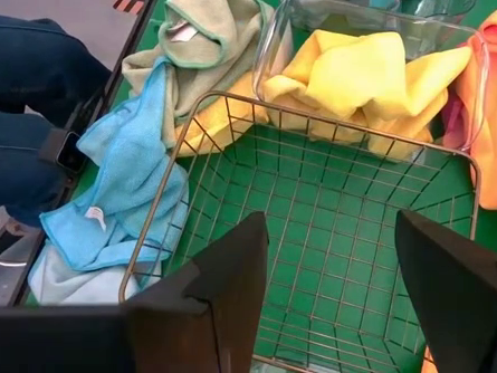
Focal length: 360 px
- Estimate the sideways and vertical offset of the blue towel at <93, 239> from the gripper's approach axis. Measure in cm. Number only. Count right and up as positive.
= [-24.6, -16.5]
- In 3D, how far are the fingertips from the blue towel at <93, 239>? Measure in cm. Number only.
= 39.9
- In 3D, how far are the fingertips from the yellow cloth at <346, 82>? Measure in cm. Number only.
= 28.9
